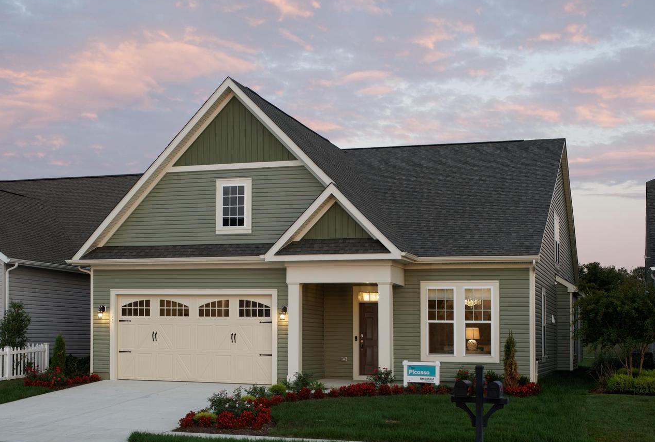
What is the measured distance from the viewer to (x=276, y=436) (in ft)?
45.7

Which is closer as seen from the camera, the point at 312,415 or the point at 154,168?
the point at 312,415

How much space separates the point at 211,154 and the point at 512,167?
30.3ft

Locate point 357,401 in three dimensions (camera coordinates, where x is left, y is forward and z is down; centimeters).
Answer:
(-64, 1715, 389)

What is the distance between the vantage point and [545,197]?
22.4 meters

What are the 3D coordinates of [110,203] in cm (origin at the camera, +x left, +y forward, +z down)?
(831, 3026, -65)

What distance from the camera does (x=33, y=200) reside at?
29.2 metres

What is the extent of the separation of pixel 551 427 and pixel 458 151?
13886 mm

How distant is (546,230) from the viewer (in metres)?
23.1

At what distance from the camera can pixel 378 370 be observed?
19536mm

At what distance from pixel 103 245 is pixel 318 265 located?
273 inches

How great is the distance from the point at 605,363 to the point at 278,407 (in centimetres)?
1130

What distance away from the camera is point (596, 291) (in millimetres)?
20411

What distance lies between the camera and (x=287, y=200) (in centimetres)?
2169

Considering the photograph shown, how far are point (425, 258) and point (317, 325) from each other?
3848 mm

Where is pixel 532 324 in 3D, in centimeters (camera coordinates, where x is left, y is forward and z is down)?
(-515, 2010, 259)

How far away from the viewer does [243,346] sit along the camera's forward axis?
2149 centimetres

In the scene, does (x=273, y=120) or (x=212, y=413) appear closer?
(x=212, y=413)

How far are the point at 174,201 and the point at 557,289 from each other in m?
13.1

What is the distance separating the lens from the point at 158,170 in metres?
22.6

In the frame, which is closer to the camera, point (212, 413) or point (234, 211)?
point (212, 413)
